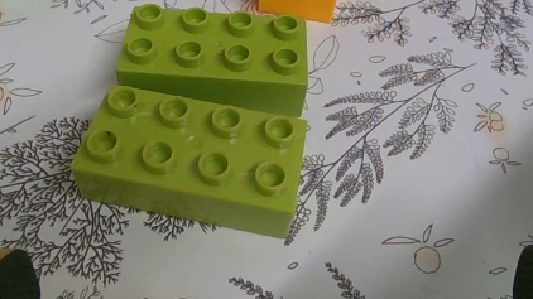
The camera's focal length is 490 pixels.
Operator: If the robot must leave behind whichever item appears nearer the top of the photo, which of the dark green lego brick at pixel (x=239, y=58) or the lime brick at pixel (x=174, y=155) does it take?
Robot: the lime brick
Operator: If the photo is trimmed a little at a time from the bottom, which of the lime brick at pixel (x=174, y=155) or the dark green lego brick at pixel (x=239, y=58) gets cut off first?
Robot: the lime brick
